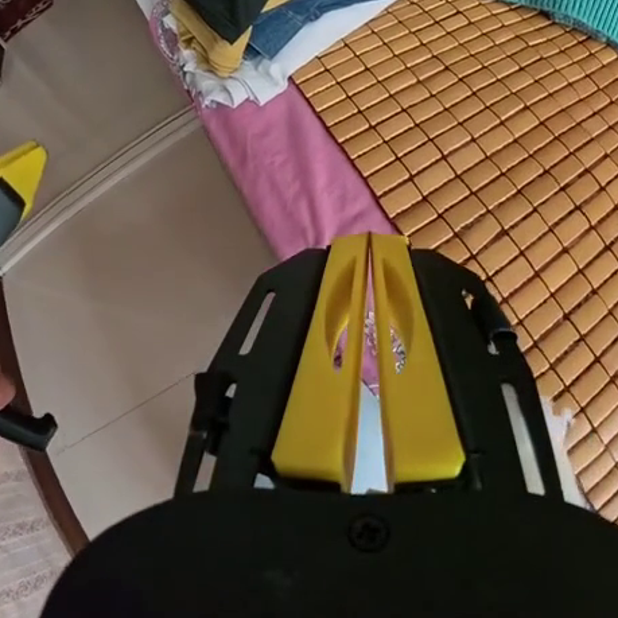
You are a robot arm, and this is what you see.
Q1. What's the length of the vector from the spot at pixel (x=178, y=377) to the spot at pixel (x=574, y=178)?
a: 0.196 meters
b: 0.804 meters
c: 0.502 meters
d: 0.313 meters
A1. b

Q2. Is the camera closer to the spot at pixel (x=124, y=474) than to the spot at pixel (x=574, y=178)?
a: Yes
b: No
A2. b

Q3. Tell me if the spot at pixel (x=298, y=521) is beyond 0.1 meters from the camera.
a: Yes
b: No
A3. b

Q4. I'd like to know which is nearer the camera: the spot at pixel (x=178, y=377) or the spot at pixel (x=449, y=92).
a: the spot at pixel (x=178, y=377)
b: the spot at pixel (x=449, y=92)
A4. b

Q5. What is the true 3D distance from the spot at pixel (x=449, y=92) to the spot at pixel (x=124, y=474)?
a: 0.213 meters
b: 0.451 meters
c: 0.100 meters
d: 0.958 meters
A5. d

